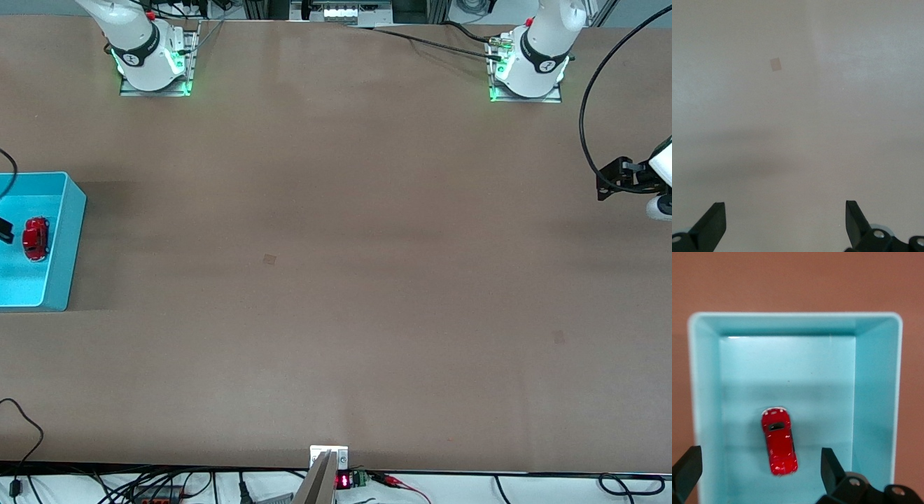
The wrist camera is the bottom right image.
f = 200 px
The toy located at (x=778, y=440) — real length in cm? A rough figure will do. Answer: ~10 centimetres.
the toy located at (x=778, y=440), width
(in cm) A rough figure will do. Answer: ~4 centimetres.
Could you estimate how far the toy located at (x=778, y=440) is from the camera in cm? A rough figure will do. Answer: ~29 centimetres.
